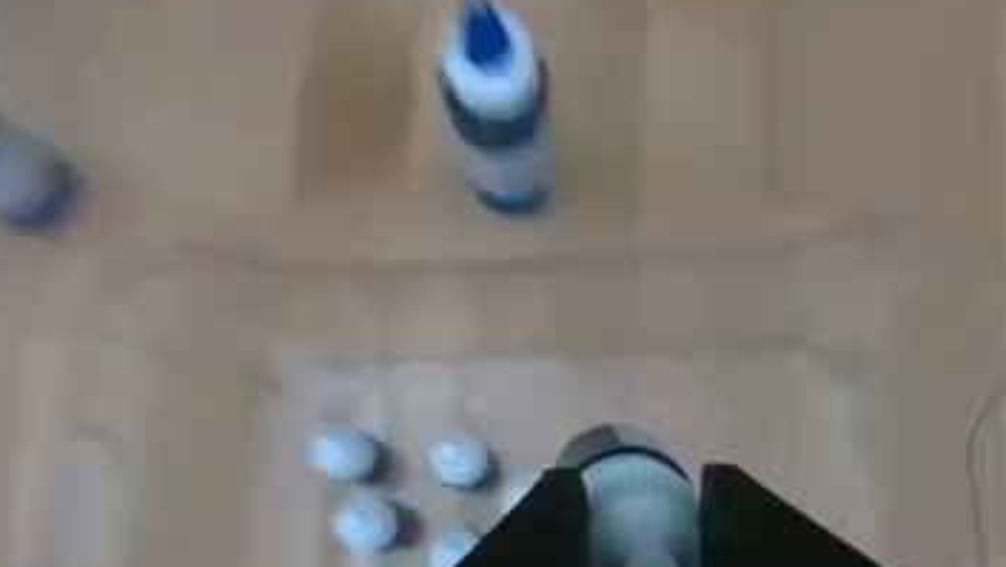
Is the width of the blue-capped bottle at x=494, y=78 above 1 centimetre? Return JSON. -> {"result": true}
How far off is the blue-capped bottle at x=494, y=78 from whoever took this picture? (Unit: centimeters) Return JSON. -> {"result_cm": 27.1}
